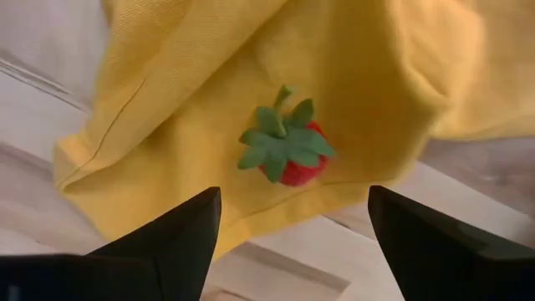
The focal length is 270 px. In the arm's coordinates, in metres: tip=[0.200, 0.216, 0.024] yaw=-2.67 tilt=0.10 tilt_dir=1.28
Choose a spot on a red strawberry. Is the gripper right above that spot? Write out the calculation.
Red strawberry: at (287, 152)
Where the gripper would land: (297, 179)
Error right in the image ~ -0.005 m
Error up in the image ~ 0.014 m
Image right, in the arm's axes = (cos(yaw), sin(yaw)) = (cos(-2.67), sin(-2.67)) = (-0.891, -0.454)
Image up, in the arm's axes = (-sin(yaw), cos(yaw)) = (0.454, -0.891)
Move = error right * image right + error up * image up = -0.005 * (-0.891, -0.454) + 0.014 * (0.454, -0.891) = (0.011, -0.010) m
Target = tip + move = (0.200, 0.216) + (0.011, -0.010) = (0.211, 0.206) m
Distance to move = sqrt(0.011**2 + (-0.010)**2) = 0.015 m
Lined up (within 0.02 m)? 0.015 < 0.02, so yes
